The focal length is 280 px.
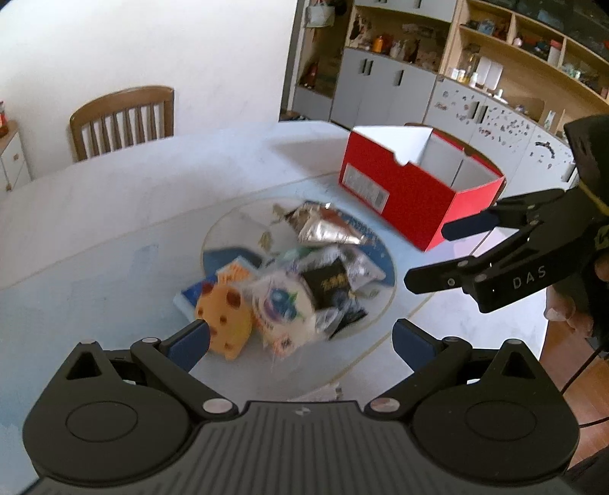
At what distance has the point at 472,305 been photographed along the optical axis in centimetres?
33.4

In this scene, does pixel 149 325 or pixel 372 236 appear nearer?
pixel 149 325

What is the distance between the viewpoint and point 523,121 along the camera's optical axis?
1.288m

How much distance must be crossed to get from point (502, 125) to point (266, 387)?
2.106 meters

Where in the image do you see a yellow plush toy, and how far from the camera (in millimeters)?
(225, 324), 198 millimeters

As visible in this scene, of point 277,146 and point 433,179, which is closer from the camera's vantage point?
point 433,179

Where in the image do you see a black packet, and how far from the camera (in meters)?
[329,284], 0.275 meters

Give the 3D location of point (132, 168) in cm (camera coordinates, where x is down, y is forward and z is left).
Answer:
(-15.8, 45.4, 32.2)

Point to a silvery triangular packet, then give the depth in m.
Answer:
(327, 229), 0.335 m

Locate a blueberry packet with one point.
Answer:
(282,305)

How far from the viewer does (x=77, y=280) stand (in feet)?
0.864

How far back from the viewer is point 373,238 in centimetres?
39.3

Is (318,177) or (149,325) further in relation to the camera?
(318,177)

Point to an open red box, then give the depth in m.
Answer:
(415, 183), 0.375 m

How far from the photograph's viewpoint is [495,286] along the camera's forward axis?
0.122 meters

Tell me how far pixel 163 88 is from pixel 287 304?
118.3 cm

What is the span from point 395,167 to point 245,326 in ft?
1.042

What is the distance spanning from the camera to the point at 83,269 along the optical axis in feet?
0.907

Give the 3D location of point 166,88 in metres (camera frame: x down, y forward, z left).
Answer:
(-0.700, 0.973, 0.582)

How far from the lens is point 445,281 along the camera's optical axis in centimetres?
16.5

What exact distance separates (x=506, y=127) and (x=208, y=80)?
1.859m

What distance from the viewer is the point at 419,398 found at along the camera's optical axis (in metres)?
0.060
